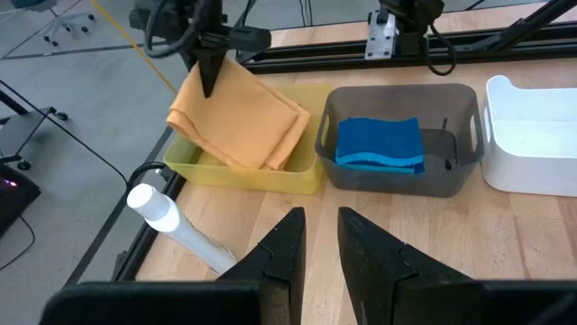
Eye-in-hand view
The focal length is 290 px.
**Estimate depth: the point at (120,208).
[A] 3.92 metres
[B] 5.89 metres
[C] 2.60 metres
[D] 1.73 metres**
D

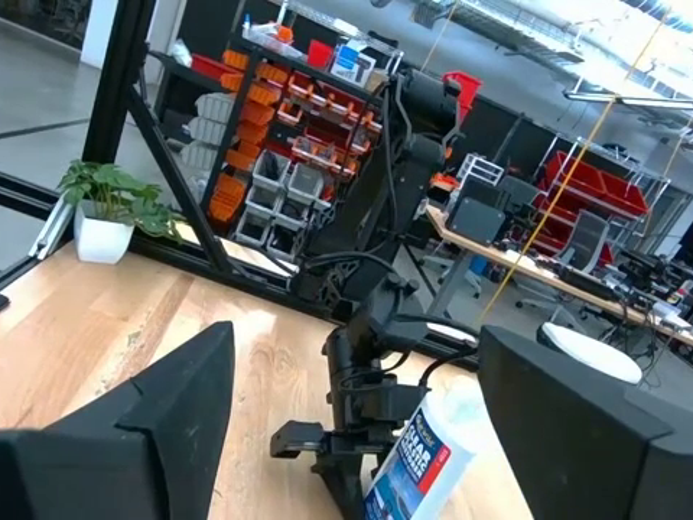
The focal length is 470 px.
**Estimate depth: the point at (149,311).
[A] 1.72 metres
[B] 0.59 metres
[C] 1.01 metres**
B

